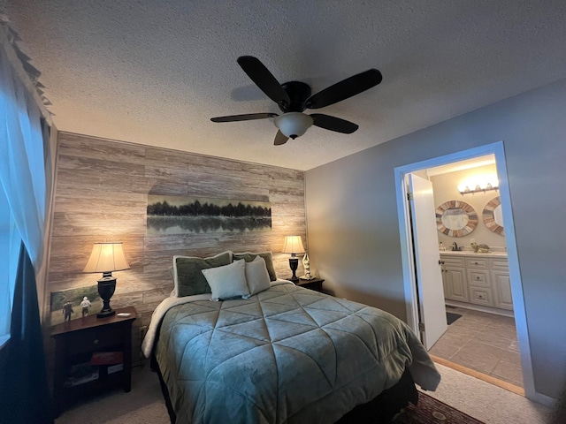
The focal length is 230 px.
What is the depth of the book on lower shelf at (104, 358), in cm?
205.7
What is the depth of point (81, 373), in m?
1.98
